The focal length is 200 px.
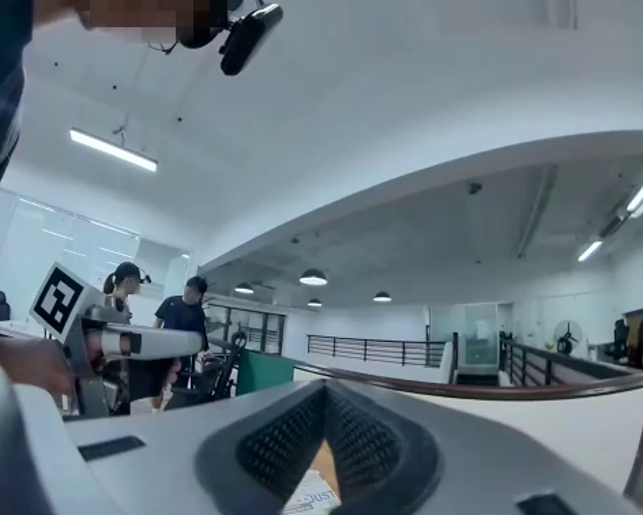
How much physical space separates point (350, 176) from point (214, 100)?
2.224 meters

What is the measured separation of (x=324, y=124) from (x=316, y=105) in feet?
1.854

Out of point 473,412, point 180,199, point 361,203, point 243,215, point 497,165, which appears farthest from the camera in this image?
point 180,199

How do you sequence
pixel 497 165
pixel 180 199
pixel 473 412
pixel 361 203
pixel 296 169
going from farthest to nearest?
pixel 180 199
pixel 296 169
pixel 361 203
pixel 497 165
pixel 473 412

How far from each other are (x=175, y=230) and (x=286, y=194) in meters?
2.390

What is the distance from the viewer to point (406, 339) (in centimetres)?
622.6

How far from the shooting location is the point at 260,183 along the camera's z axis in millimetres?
2538

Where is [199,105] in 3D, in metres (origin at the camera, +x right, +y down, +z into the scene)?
(-1.590, -2.014, 2.185)

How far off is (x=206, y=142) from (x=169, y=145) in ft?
2.179

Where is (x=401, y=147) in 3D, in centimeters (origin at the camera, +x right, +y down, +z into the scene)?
(51.7, -73.5, 123.6)

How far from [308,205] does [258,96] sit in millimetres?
1746

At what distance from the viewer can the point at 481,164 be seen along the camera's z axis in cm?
92.9

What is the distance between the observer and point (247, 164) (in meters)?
3.164

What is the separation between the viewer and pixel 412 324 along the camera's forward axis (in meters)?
6.266

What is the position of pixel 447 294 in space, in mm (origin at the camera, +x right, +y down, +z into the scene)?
(3946, 1118, 5707)

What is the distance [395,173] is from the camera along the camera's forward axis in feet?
3.930

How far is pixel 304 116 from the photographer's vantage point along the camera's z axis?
2380 millimetres

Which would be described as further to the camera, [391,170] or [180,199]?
[180,199]

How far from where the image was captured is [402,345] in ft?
20.069

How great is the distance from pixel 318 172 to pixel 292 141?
947 millimetres

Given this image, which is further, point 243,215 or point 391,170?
point 243,215

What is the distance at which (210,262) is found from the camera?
3.065m

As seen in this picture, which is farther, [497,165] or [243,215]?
[243,215]
